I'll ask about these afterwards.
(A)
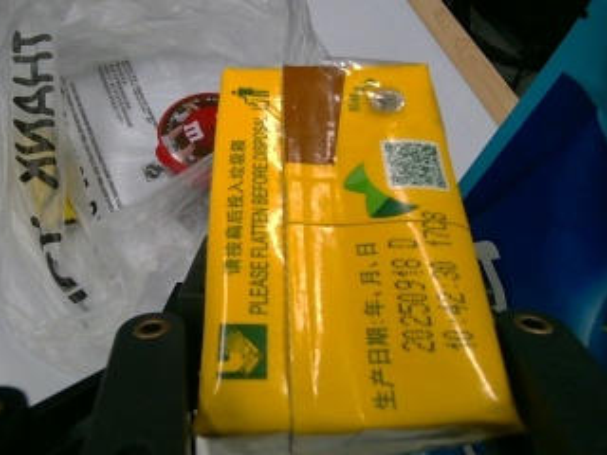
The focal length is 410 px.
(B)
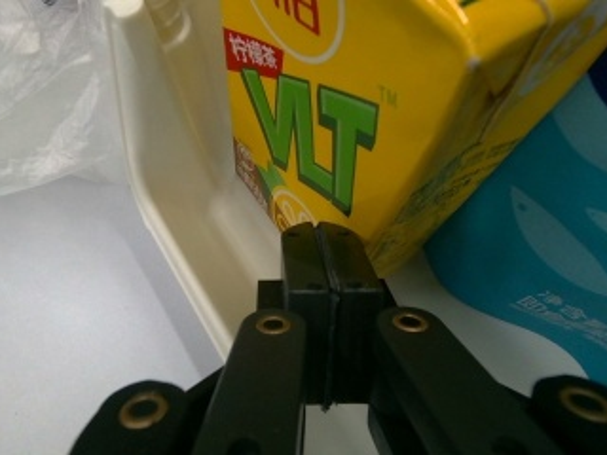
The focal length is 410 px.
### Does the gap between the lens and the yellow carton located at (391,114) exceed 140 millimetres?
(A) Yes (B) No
(B) No

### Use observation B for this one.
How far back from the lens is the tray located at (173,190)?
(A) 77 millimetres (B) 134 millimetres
(B) 134 millimetres

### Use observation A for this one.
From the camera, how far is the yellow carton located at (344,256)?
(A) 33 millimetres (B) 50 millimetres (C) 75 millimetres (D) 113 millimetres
(C) 75 millimetres

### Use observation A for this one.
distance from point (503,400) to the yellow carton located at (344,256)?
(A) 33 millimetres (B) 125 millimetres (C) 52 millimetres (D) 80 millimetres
(A) 33 millimetres

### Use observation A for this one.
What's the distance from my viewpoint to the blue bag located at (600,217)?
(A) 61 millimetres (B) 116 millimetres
(B) 116 millimetres

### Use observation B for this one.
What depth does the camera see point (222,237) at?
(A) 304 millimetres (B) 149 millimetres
(B) 149 millimetres

